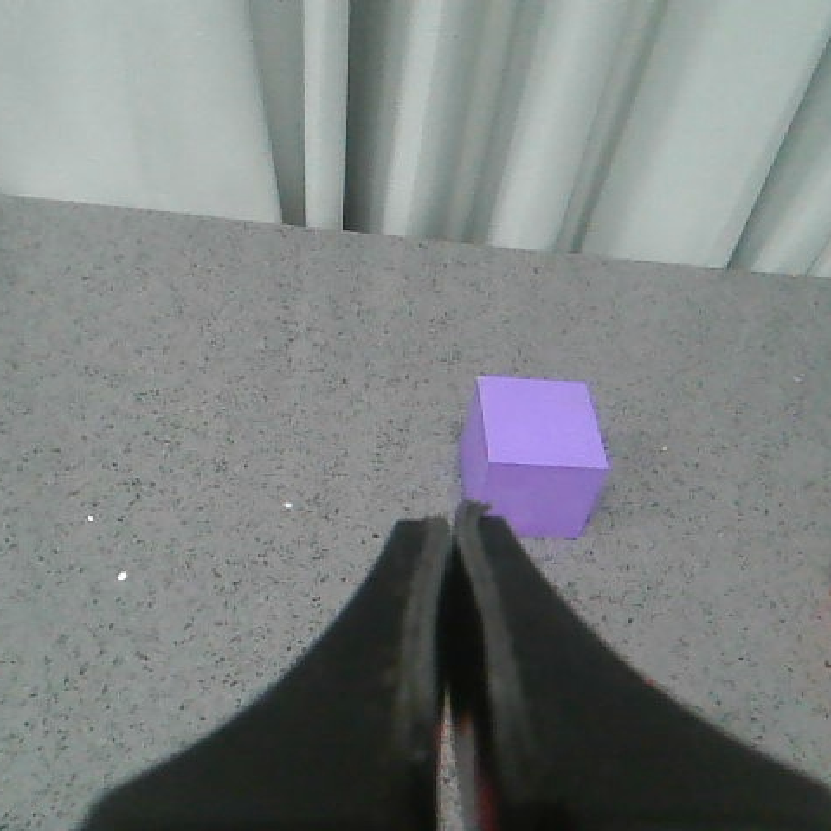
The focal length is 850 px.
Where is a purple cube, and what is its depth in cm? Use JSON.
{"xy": [534, 449], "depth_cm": 41.7}
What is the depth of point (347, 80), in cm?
57.4
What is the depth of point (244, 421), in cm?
48.1
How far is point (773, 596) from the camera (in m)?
0.450
